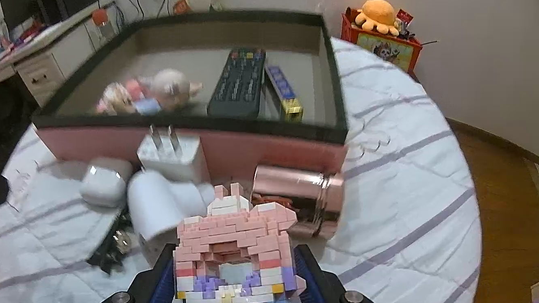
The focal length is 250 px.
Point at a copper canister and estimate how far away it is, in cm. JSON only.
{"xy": [315, 195], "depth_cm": 13.2}
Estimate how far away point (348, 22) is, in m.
0.765
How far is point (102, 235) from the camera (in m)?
0.170
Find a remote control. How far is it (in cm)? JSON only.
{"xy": [236, 96], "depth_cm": 21.2}
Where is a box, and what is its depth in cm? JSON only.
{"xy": [396, 50], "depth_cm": 73.4}
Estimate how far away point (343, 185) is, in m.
0.134
